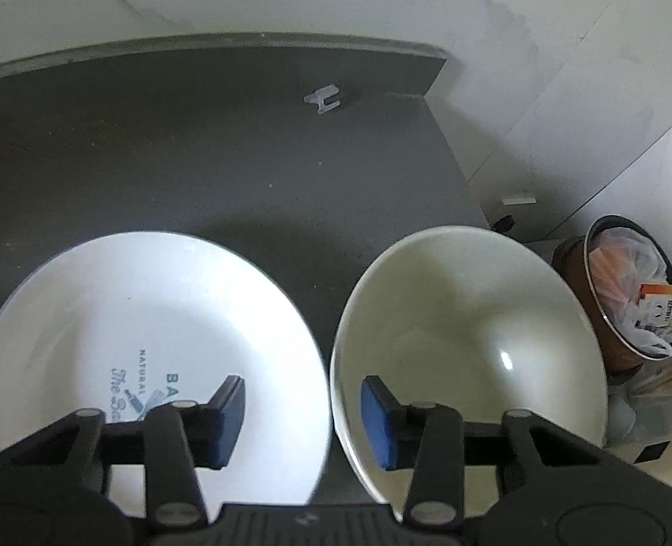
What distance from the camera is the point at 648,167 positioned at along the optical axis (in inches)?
24.74

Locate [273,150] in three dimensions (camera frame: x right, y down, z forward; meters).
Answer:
(-0.042, -0.085, 0.292)

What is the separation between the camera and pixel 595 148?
574 millimetres

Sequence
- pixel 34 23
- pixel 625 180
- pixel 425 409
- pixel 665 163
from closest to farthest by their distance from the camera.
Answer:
pixel 425 409 < pixel 34 23 < pixel 665 163 < pixel 625 180

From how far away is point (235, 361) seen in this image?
215 millimetres

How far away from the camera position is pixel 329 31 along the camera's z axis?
0.958 ft

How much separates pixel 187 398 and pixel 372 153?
0.703 feet

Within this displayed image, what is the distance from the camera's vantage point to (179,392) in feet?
0.67

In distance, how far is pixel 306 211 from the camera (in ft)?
0.91

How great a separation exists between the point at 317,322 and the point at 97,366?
0.12 meters

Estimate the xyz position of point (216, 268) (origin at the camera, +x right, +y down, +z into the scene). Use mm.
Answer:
(-60, -2, 214)

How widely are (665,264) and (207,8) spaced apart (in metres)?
0.67

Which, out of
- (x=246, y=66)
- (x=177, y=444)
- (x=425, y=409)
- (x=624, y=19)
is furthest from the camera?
(x=624, y=19)

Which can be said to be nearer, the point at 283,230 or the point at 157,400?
the point at 157,400

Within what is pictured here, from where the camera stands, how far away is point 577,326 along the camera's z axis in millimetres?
193

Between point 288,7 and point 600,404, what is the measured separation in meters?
0.31

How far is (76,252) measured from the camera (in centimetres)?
19.1

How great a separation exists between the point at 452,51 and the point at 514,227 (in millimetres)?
504

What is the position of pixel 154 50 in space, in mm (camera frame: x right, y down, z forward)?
(-118, -149, 245)

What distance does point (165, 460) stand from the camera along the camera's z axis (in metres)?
0.07

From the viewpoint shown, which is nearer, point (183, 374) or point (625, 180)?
point (183, 374)

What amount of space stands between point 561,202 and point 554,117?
31.3 centimetres

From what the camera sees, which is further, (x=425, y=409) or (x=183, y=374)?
(x=183, y=374)
